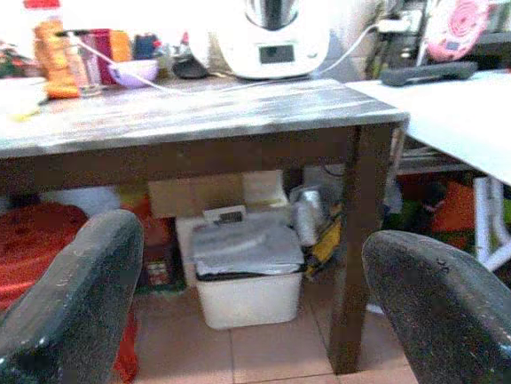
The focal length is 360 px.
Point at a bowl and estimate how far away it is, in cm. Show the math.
Location: (145, 68)
Edge pixels: (111, 76), (157, 72)
Span in the image = √((157 - 111)² + (76 - 72)²) = 46 px
True span ≈ 12.3 cm
Distance from the camera = focal length × true span / span in the image = 360 × 12.3 / 46 = 96.3 cm
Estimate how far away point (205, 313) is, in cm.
111.6
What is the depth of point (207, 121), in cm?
62.1
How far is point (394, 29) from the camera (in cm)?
95.7
